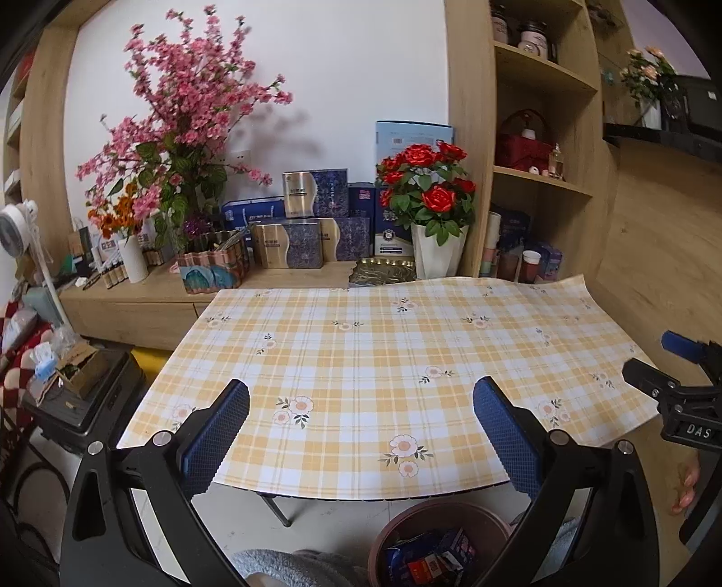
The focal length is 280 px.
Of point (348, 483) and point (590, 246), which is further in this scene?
point (590, 246)

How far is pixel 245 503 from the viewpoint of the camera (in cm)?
62.3

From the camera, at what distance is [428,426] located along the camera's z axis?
0.378 metres

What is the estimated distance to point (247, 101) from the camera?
72.7cm

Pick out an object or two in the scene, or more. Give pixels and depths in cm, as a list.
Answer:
- yellow checked floral tablecloth [406,361]: 50.6 cm

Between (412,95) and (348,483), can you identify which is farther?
(412,95)

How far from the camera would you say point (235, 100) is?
60.1cm

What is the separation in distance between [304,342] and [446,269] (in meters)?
0.475

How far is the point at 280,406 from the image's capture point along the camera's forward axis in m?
0.412

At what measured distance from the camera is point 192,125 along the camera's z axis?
1.955 ft

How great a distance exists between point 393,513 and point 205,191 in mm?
1337

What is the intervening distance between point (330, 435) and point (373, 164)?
91.8 centimetres

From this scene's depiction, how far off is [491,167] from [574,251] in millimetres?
473

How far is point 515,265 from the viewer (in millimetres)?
830

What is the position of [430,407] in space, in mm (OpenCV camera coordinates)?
(113, 171, 410)

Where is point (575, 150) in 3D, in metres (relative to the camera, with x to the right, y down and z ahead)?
(0.753, -0.522, 0.638)

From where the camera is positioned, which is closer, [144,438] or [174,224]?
[144,438]

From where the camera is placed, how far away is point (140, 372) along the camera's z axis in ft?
2.769
